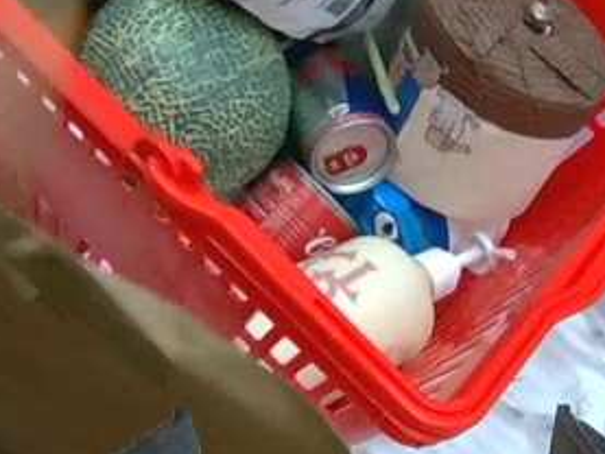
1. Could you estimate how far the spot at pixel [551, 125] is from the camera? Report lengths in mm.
451 mm
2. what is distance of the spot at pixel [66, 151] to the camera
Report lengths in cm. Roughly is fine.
39 cm
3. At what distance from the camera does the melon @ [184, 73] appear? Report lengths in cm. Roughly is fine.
45 cm
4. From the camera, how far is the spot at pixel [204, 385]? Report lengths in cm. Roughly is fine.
23 cm
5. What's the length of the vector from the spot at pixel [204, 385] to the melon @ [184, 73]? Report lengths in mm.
255 mm
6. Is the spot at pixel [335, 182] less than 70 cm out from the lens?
yes
